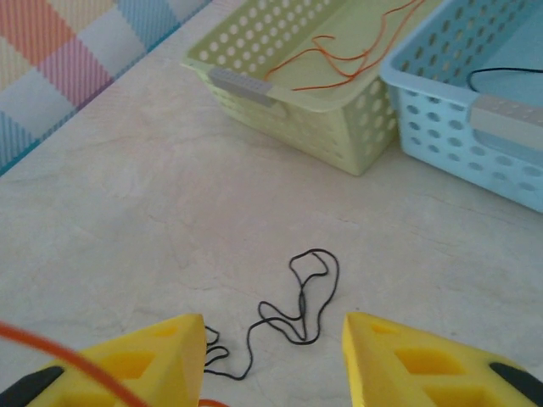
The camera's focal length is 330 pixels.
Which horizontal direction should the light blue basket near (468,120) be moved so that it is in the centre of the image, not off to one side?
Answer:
left
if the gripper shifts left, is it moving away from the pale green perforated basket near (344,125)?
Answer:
yes
